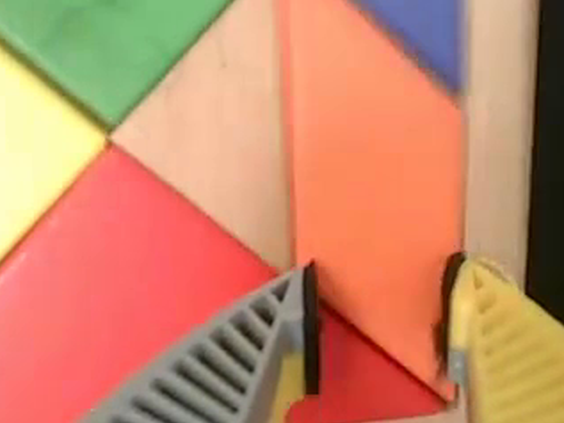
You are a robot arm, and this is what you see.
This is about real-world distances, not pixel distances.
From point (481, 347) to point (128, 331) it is 54 mm.
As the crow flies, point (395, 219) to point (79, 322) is 51 mm.
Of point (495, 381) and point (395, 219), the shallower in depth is point (495, 381).
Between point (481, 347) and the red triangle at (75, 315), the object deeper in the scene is the red triangle at (75, 315).
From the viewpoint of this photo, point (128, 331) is 128 mm away.
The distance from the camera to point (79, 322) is 127 mm.
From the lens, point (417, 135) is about 122 mm away.
